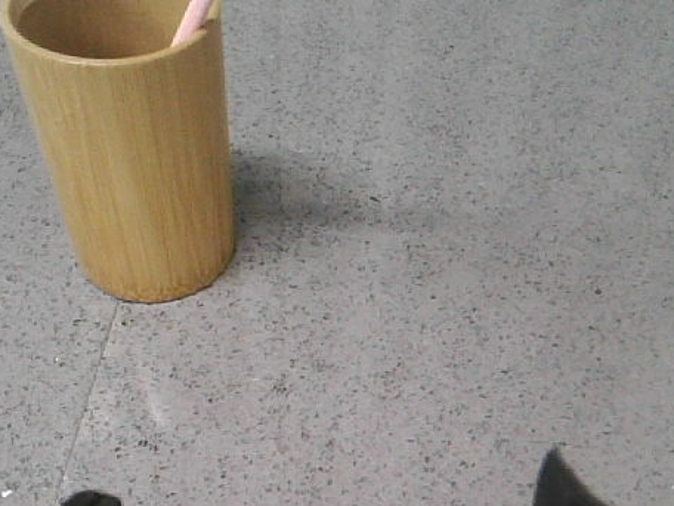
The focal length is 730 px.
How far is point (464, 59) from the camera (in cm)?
48.9
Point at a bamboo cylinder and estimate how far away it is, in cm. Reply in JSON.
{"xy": [127, 111], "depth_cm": 26.9}
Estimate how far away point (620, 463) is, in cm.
31.2
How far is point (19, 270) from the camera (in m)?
0.37
